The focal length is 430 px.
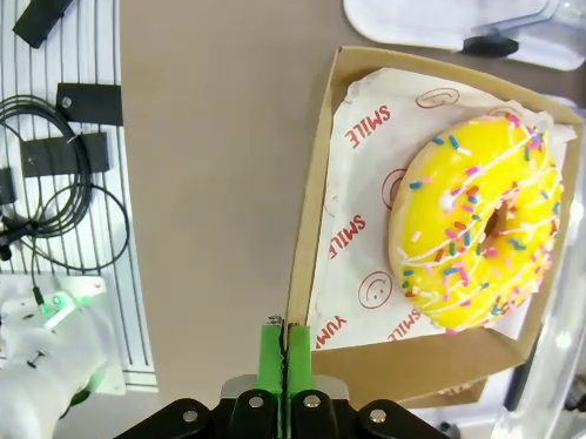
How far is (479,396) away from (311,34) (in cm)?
50.1

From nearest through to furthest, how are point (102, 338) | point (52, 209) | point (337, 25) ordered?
point (337, 25)
point (52, 209)
point (102, 338)

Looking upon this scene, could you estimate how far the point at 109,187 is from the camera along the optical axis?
23.89 inches

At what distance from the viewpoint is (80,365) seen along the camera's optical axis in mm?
574

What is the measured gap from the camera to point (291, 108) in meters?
0.44

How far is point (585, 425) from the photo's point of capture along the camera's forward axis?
107.8cm

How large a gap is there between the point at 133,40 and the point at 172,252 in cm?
24.8

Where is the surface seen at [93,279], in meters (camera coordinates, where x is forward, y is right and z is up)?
(0.641, -0.326, -0.097)

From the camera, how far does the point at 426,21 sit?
15.99 inches

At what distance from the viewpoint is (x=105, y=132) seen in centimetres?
57.6

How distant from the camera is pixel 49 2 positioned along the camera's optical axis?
1.682 feet

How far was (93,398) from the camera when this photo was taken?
1.55 meters

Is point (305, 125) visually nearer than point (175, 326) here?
Yes

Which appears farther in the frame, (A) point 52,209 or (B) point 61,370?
(A) point 52,209

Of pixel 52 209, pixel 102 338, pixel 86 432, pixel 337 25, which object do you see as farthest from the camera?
pixel 86 432

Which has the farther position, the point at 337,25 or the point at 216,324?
the point at 216,324

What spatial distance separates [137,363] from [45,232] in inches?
11.02

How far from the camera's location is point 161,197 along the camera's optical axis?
0.47 m

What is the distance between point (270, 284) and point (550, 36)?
1.484 ft

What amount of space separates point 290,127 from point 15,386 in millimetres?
480

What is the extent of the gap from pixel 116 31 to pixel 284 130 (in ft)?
1.05

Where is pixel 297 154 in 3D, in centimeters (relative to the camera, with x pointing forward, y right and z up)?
(45.7, 0.5, 7.0)

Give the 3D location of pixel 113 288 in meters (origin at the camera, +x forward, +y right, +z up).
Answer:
(0.654, -0.296, -0.112)
